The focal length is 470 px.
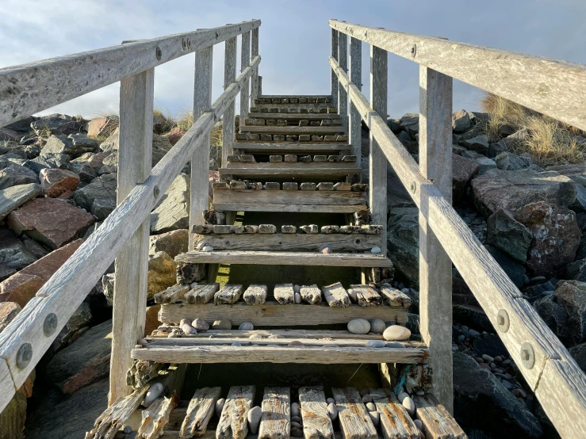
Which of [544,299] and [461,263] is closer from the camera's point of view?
[461,263]

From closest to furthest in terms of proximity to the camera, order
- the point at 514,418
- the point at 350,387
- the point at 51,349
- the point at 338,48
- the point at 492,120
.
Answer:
the point at 350,387 → the point at 514,418 → the point at 51,349 → the point at 338,48 → the point at 492,120

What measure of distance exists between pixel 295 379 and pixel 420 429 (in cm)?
80

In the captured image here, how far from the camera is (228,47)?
5.05m

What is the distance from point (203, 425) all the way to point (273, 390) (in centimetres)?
37

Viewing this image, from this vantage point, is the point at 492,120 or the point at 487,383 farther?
the point at 492,120

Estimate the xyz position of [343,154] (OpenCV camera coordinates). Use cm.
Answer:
(52, -67, 483)

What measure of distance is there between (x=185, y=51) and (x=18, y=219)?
3035mm

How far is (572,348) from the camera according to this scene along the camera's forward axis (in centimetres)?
312

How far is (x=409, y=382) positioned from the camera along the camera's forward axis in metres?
2.01

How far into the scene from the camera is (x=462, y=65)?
176 centimetres

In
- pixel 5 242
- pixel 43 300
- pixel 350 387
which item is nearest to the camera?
pixel 43 300

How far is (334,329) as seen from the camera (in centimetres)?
265

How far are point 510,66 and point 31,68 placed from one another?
1.30 m

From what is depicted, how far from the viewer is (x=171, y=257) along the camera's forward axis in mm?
3855

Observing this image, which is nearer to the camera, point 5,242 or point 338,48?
point 5,242

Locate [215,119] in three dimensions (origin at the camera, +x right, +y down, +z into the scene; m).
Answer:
(-0.60, -0.77, 3.63)

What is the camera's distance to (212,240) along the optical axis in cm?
311

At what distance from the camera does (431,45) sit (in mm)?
2125

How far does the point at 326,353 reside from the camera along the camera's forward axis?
6.71 feet

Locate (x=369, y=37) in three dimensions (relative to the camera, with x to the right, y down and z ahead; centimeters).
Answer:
(59, -140, 365)

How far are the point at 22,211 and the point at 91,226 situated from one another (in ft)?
2.24

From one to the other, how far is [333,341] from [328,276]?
1.06 m
